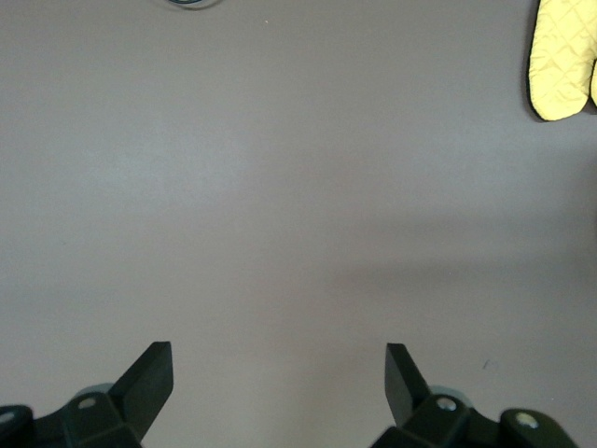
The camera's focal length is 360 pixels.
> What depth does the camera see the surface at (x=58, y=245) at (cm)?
~59.4 centimeters.
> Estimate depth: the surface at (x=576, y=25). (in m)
~0.561 meters.
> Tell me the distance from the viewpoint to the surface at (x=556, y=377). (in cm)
~63.3 centimeters.
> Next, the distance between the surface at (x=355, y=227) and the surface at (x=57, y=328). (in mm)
~533 millimeters.
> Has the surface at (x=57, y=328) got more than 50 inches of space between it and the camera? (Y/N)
N.
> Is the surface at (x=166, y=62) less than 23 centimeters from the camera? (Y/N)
N.
